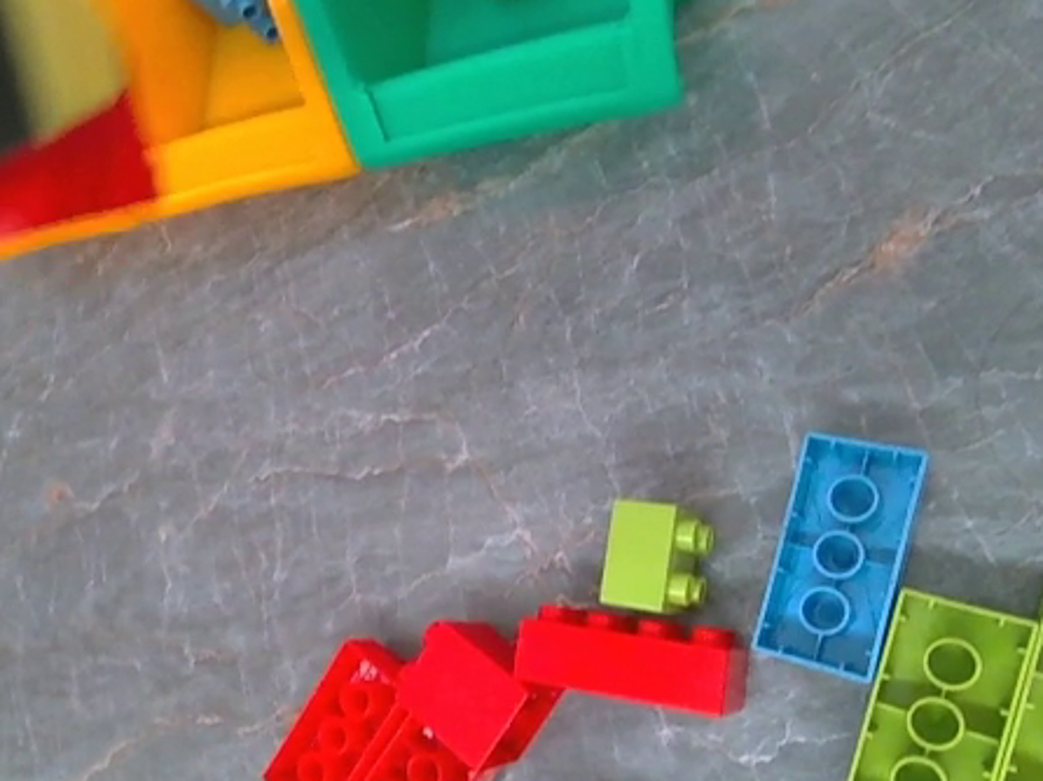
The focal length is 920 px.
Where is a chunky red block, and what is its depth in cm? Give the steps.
Location: (602, 653)
Opposite edges: (517, 639), (744, 677)
Span in the image = sqrt((744 - 517)^2 + (677 - 639)^2) = 230 px
True span ≈ 6.7 cm
Depth = focal length * true span / span in the image = 920 * 6.7 / 230 = 26.8 cm
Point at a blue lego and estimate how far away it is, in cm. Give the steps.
Location: (852, 508)
Opposite edges: (813, 664), (869, 442)
Span in the image = sqrt((869 - 813)^2 + (664 - 442)^2) = 229 px
True span ≈ 6.4 cm
Depth = focal length * true span / span in the image = 920 * 6.4 / 229 = 25.7 cm
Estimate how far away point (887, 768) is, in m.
0.24
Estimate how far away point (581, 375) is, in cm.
32.1
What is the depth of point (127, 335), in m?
0.45
